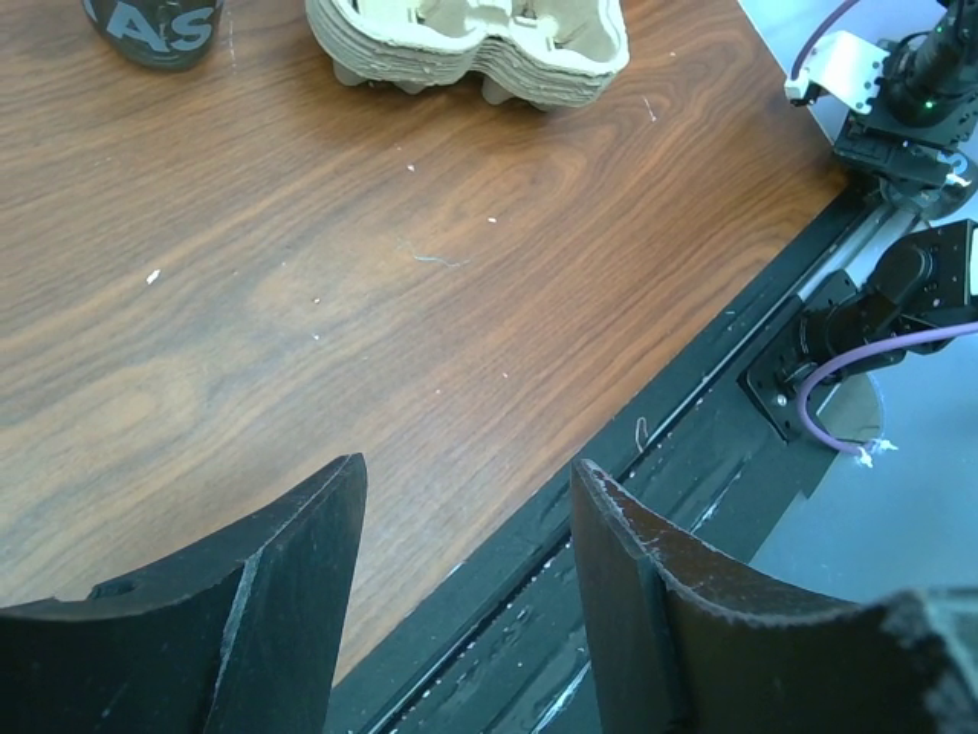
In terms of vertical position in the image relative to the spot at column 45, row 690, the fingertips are further up.
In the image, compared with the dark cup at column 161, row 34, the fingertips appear lower.
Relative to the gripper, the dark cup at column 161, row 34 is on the left.
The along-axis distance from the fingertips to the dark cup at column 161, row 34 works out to 25.4 centimeters.
